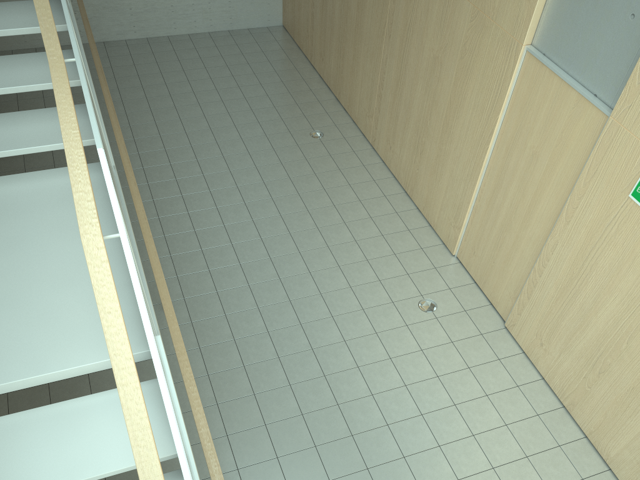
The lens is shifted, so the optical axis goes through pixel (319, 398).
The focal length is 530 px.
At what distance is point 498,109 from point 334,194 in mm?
2202

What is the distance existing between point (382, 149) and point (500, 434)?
4078 mm

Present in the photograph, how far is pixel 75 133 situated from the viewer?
2457mm

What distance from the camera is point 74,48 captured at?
2.31m

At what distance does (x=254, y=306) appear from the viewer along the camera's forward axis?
5134 millimetres

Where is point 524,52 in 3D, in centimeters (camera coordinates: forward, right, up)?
(407, 157, 265)

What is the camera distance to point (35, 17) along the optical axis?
385 centimetres

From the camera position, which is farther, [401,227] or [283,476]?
[401,227]

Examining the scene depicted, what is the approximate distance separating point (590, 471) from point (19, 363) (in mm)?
4128

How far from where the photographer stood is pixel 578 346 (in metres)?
4.31

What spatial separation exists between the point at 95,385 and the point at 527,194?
3.98m

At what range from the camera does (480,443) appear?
440 centimetres

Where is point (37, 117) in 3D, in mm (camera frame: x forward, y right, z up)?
(3677, -1958, 1947)

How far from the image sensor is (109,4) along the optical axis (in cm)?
773

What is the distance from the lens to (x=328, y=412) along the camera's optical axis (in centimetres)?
449

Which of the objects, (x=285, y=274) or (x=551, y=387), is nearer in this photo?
(x=551, y=387)

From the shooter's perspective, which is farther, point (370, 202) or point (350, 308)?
point (370, 202)

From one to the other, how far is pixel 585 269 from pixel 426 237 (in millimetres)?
2179

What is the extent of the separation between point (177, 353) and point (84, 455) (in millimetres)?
1263

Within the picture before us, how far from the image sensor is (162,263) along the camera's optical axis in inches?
213

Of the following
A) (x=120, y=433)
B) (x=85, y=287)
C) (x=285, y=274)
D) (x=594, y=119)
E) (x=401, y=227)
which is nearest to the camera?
(x=120, y=433)

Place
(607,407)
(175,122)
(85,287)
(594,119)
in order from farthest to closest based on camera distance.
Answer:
(175,122)
(607,407)
(594,119)
(85,287)

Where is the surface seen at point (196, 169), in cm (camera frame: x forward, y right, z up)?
(634, -147, 274)
